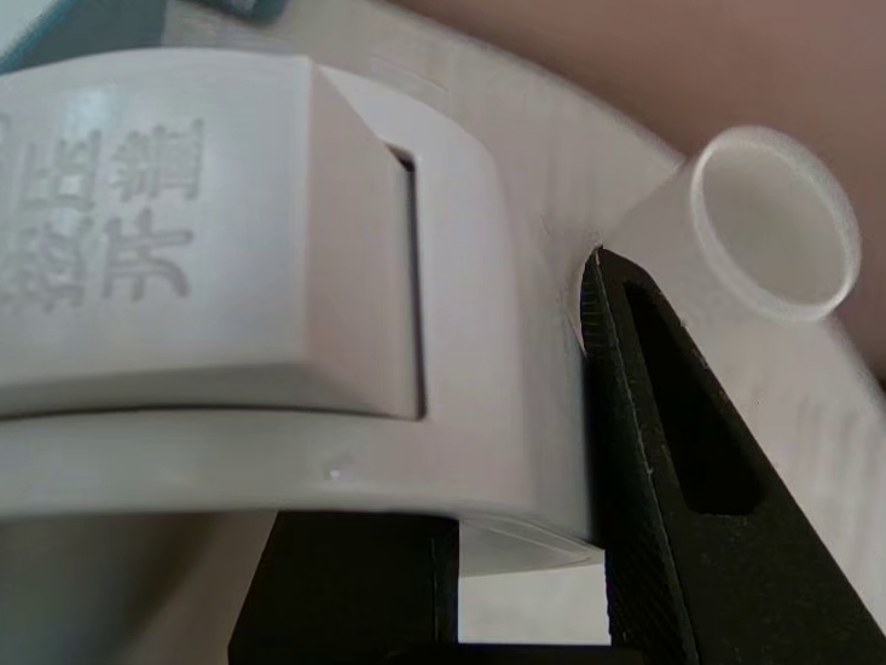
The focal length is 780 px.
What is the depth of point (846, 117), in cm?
43.0
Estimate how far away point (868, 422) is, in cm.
40.7
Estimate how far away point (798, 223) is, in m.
0.311
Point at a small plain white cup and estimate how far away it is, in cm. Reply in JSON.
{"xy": [746, 223], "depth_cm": 32.3}
